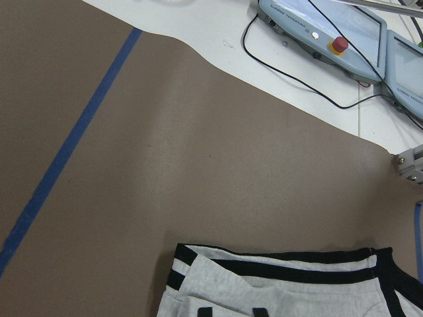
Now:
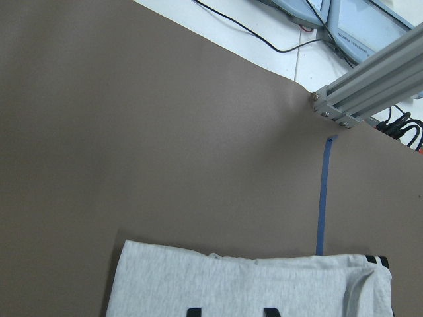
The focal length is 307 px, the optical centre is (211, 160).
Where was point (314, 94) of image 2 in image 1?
[398, 157]
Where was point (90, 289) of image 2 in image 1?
out of view
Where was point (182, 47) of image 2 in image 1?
[270, 114]
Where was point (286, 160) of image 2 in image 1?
[380, 228]
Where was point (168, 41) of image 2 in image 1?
[258, 108]
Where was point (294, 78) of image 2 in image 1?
[358, 134]
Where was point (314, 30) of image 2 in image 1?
[371, 85]
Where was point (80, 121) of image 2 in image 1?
[187, 193]
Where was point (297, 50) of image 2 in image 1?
[358, 106]
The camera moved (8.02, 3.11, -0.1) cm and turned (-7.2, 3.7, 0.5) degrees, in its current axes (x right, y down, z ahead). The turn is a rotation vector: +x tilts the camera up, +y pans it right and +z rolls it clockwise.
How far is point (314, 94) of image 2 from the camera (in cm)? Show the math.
Same point in image 1: (398, 157)
Lens distortion: small
Corrected for the turn = (398, 157) rotated by (7.2, -3.7, -0.5) degrees = (373, 117)
Parallax in x = 373 - 314 = 59 px
Pixels from centre = 373 - 211 = 162 px
Depth = (focal length * move right - pixels from centre * move ahead) / parallax = (307 * 8.02 - 162 * (-0.1)) / 59 = (2462.14 - (-16.2)) / 59 = 2478.34 / 59 = 42.0 cm
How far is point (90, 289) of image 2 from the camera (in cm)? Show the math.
Same point in image 1: out of view, so can't triangulate
Depth by eye ≈ 24.6 cm
